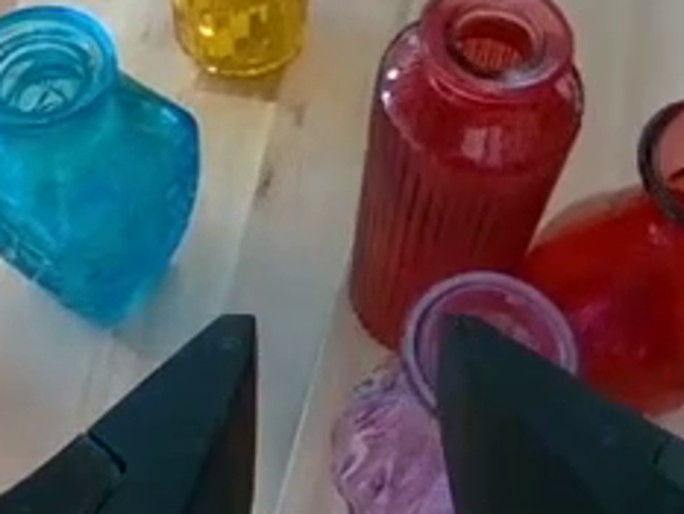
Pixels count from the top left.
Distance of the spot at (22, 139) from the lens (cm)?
27.1
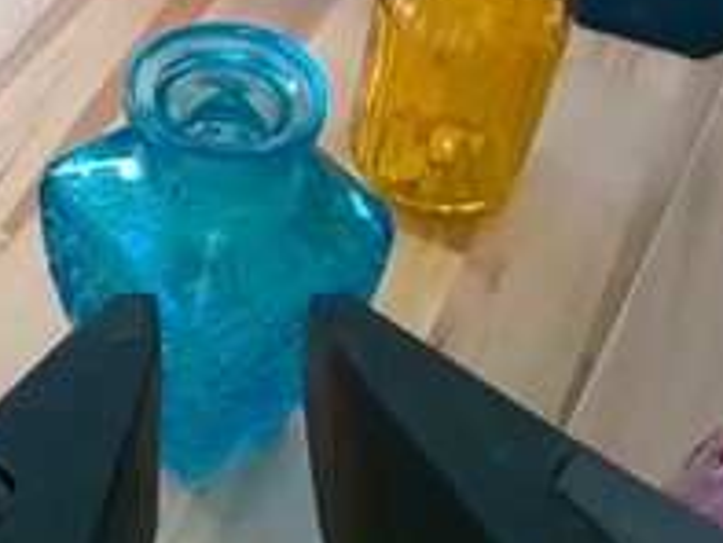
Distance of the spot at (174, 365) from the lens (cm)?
28.9
